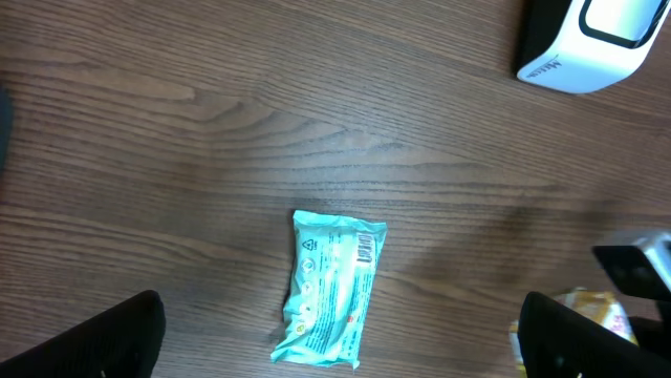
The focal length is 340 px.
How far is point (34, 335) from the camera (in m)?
0.267
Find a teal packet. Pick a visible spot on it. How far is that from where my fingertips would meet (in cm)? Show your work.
Where the fingertips would meet: pixel (334, 310), depth ≈ 9.5 cm
Teal packet: pixel (339, 240), depth ≈ 28.7 cm
Ahead = object depth − fingertip depth = 28.7 − 9.5 = 19.2 cm
Right of the fingertips ≈ 0.2 cm
Down from the fingertips ≈ 0.9 cm
Total distance = √(ahead² + right² + down²) = √(19.2² + 0.2² + 0.9²) = 19.2 cm
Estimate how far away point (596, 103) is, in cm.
35.6
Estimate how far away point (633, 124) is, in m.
0.367
